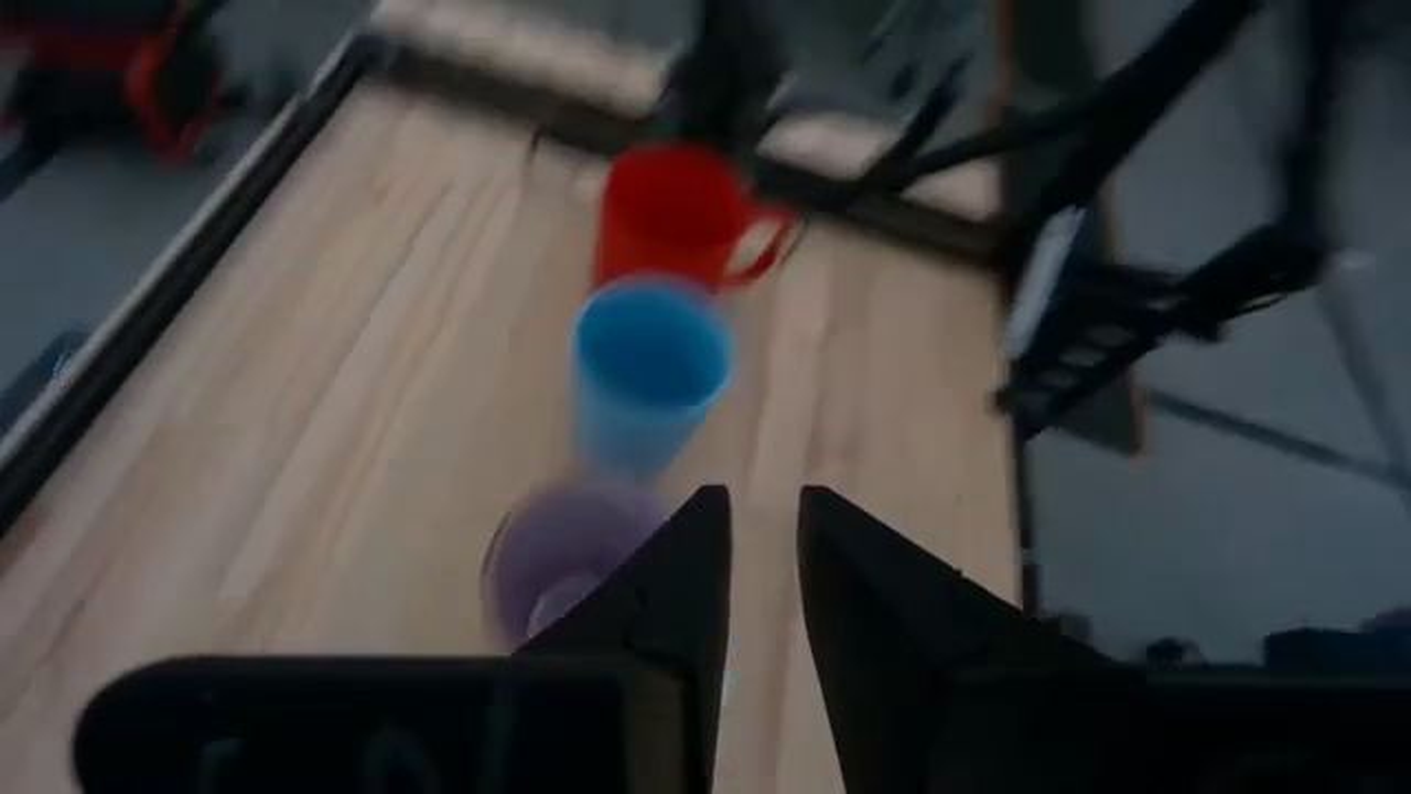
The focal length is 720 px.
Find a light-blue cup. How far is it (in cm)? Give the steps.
Location: (653, 345)
Edge pixels: (576, 378), (728, 378)
Size in the image = 728 - 576 = 152 px
Physical size ~ 7.7 cm
Depth = focal length * physical size / size in the image = 720 * 7.7 / 152 = 36.5 cm
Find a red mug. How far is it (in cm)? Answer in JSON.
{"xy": [684, 210], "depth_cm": 46.7}
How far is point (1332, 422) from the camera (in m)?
2.40
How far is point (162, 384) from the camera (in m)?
0.53
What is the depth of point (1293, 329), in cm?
265.6
